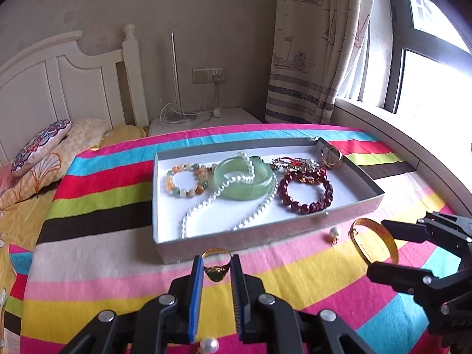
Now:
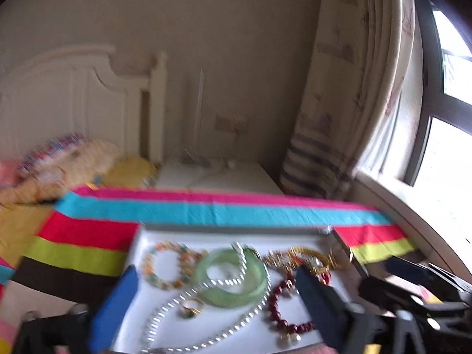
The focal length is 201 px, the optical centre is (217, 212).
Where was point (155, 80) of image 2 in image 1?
[127, 51]
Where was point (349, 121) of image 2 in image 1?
[322, 57]
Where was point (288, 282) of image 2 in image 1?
[291, 176]
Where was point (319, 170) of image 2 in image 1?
[301, 104]
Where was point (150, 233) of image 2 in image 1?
[164, 160]
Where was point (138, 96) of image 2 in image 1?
[114, 69]
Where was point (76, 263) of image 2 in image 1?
[101, 204]
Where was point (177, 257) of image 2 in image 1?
[191, 174]
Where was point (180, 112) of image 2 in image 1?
[157, 75]
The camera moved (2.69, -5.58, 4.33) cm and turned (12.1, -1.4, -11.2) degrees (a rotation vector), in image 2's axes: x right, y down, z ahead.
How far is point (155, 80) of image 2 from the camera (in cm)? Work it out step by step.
Same point in image 1: (127, 51)
Lens distortion: too large to triangulate
Depth: about 76.0 cm
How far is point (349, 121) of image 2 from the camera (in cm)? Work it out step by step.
Same point in image 1: (322, 57)
Lens distortion: too large to triangulate
Depth: about 59.1 cm
